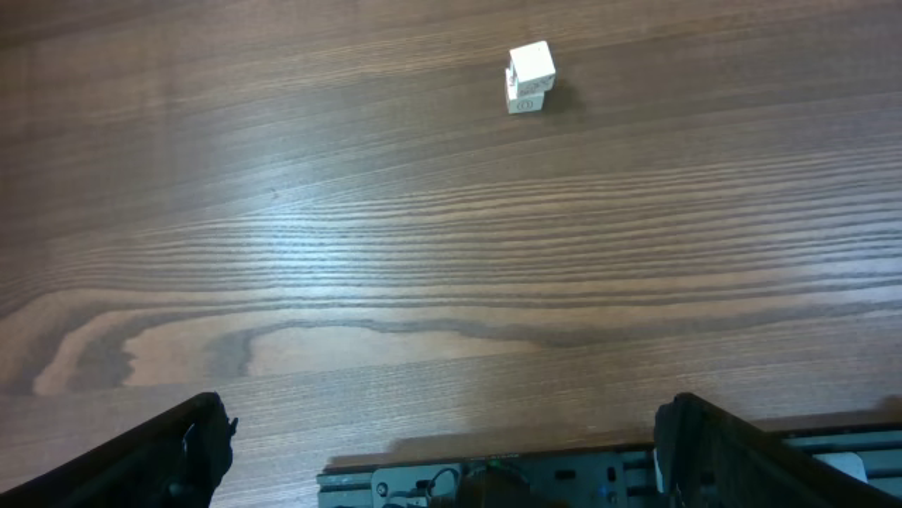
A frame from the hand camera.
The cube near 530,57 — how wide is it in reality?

I'd put it at 1.2in.

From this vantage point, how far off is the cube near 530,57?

Somewhere near 14.3in.

